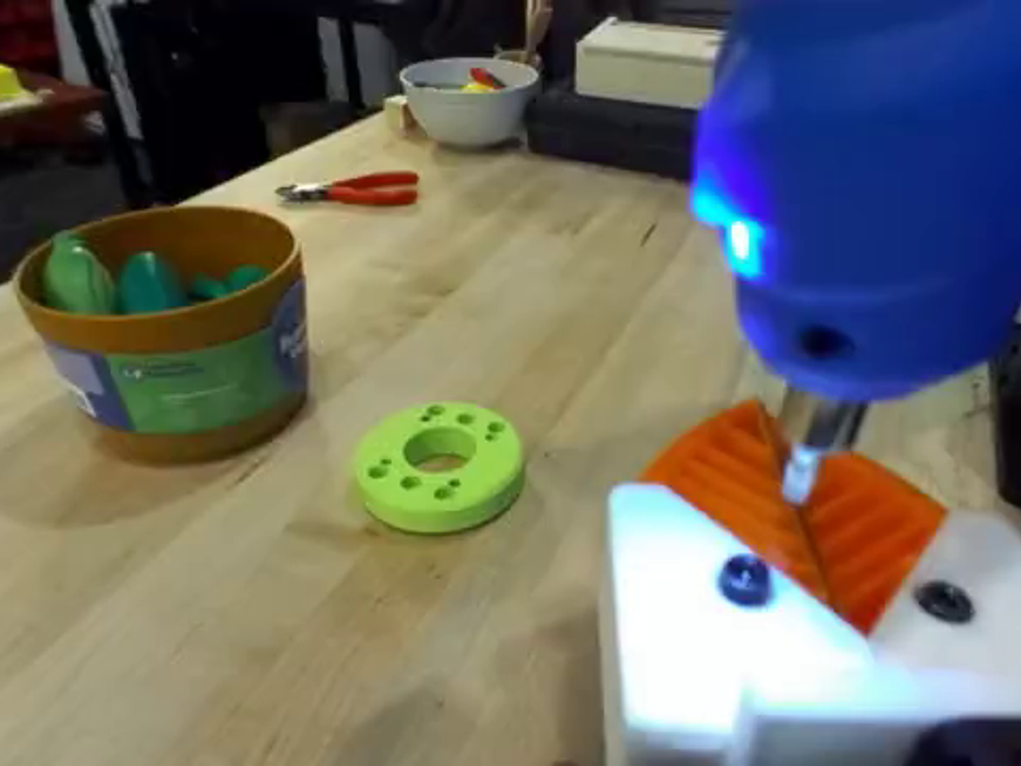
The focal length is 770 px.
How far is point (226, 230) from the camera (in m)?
0.470
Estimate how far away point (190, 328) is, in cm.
37.3
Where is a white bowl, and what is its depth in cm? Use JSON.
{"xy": [466, 96], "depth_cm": 80.0}
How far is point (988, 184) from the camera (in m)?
0.075
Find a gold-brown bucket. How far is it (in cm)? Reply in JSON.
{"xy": [166, 320], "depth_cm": 36.5}
